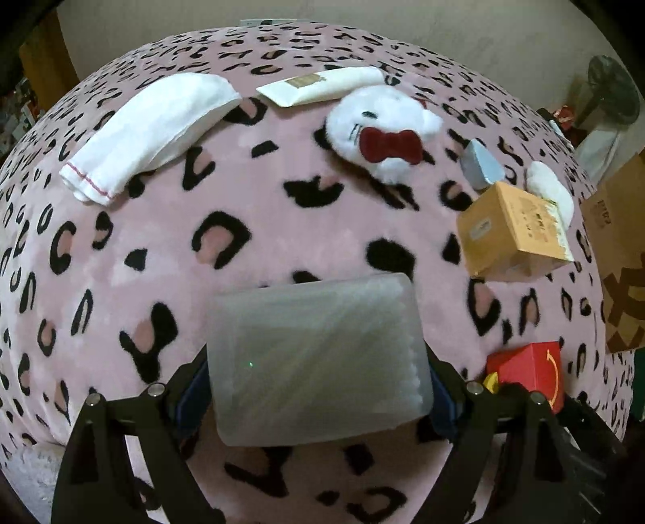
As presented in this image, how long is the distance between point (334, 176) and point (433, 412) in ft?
0.43

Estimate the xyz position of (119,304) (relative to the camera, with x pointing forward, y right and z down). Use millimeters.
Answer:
(101, -104, 18)

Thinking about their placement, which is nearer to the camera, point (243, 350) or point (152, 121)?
point (243, 350)

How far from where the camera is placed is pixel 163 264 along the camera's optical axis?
11.1cm

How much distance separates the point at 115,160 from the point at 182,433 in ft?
0.49

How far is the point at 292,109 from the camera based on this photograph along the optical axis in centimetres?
15.4

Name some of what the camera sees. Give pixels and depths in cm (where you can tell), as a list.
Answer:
- red box [528, 375]
- cream tube [322, 84]: 14.4 cm
- small blue packet [479, 165]: 14.6 cm
- folded white towel [148, 129]: 10.7 cm
- pink leopard blanket [281, 225]: 12.6 cm

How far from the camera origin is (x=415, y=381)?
77 mm

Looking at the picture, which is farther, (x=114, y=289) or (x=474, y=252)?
(x=474, y=252)

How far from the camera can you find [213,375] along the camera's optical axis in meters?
0.08

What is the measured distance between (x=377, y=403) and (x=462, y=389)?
1.24 inches

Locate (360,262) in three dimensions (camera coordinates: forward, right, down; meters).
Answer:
(0.125, 0.023, -0.004)

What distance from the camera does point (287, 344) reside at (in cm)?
8.1

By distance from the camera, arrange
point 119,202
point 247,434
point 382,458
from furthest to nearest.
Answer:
1. point 119,202
2. point 382,458
3. point 247,434

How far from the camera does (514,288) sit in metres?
0.13

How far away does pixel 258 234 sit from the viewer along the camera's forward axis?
122 millimetres

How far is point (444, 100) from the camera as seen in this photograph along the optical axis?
0.692ft

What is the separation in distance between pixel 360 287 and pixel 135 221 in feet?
0.43
